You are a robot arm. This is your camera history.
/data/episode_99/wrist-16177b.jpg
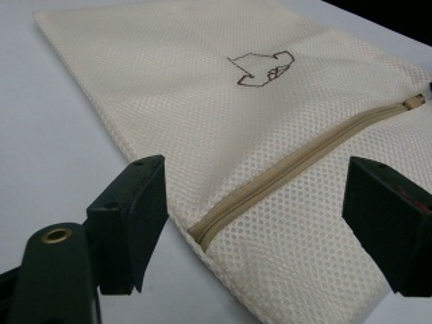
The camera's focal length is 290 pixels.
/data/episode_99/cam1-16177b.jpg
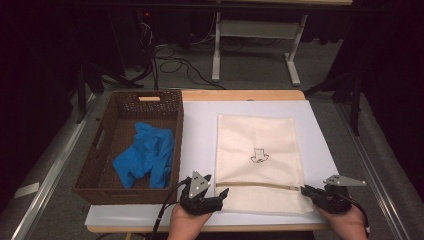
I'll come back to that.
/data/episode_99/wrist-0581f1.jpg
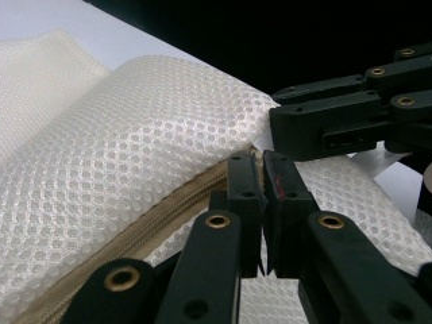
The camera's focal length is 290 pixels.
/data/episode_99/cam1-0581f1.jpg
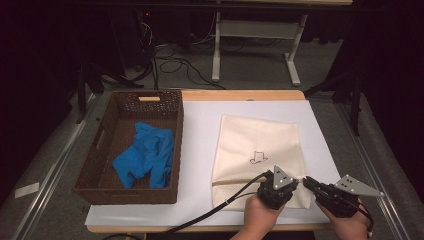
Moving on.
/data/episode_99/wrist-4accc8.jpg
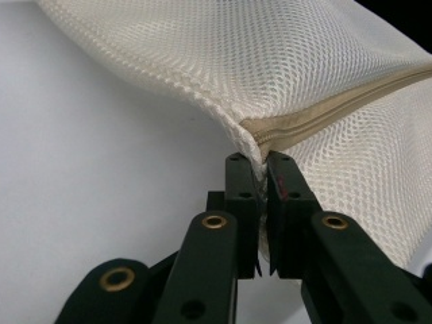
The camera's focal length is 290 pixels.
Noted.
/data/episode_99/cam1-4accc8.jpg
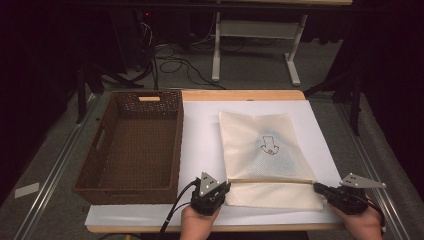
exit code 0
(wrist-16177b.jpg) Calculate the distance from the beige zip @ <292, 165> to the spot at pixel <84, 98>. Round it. I get 17 cm.
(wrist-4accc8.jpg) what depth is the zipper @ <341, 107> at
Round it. Close to 17 cm.
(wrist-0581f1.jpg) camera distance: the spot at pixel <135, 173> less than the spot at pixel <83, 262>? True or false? false
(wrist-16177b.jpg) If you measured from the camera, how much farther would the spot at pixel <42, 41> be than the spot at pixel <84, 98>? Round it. 5 cm, approximately.
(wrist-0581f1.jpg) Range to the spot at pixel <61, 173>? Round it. That's 12 cm.
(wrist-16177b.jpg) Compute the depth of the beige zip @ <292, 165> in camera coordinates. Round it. Close to 20 cm.
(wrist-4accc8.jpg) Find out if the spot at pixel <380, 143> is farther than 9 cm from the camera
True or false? true
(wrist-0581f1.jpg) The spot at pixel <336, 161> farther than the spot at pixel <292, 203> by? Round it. 4 cm more distance.
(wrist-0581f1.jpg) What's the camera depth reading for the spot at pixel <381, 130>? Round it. Estimated at 10 cm.
